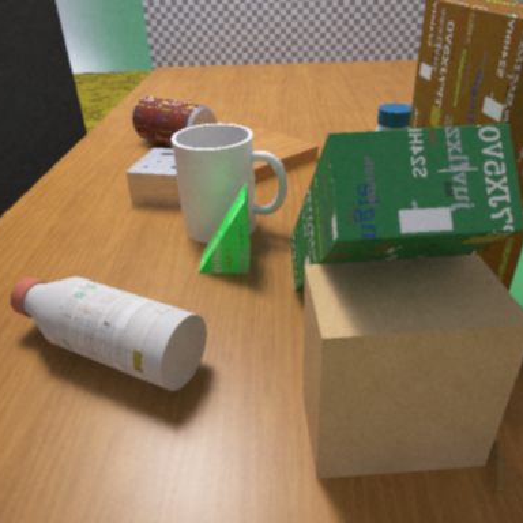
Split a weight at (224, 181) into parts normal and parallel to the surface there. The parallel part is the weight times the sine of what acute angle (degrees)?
90
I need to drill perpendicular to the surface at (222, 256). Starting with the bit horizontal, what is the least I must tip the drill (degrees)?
0
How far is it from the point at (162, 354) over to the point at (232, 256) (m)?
0.156
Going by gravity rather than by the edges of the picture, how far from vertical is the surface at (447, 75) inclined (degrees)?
0
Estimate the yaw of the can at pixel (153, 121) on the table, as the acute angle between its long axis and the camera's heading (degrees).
53
